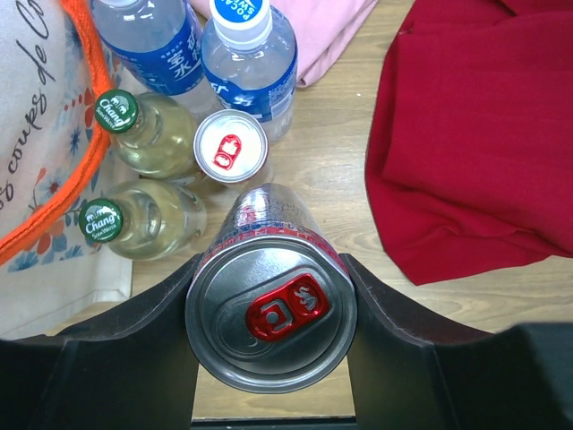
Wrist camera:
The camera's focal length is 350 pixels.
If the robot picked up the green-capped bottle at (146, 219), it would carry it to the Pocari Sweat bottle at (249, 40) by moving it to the right in the frame.
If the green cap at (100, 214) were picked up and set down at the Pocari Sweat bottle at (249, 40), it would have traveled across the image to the right.
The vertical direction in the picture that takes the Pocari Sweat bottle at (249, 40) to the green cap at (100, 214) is down.
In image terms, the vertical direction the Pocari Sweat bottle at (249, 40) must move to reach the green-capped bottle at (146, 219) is down.
